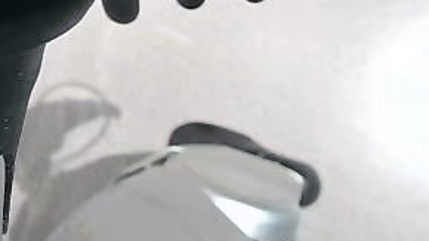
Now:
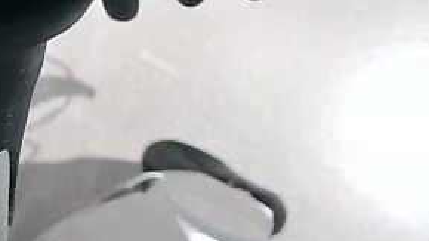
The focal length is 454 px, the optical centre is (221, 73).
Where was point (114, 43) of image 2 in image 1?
[128, 32]
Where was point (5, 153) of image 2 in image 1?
on the gripper
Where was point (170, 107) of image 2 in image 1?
[191, 89]
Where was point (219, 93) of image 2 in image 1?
[238, 69]
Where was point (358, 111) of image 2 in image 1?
[383, 69]
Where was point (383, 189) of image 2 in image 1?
[419, 146]
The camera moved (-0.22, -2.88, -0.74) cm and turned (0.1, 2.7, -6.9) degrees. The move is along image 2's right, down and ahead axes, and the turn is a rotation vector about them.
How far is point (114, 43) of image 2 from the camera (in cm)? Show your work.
Same point in image 1: (128, 32)
Lens distortion: small
Without the rotation = (128, 32) rotated by (-0.1, -2.7, 6.9) degrees = (111, 20)
Parallax in y = 20 − 43 = -23 px
Pixels from centre = 20 − 73 = -53 px
Depth = (focal length × move down − pixels from centre × move ahead) / parallax = (454 × (-2.88) − (-53) × (-0.74)) / (-23) = (-1307.52 − 39.22) / (-23) = -1346.74 / (-23) = 58.6 cm
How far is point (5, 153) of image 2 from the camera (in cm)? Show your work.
Same point in image 1: it moves with the camera, so can't triangulate
Depth ≈ 6.8 cm
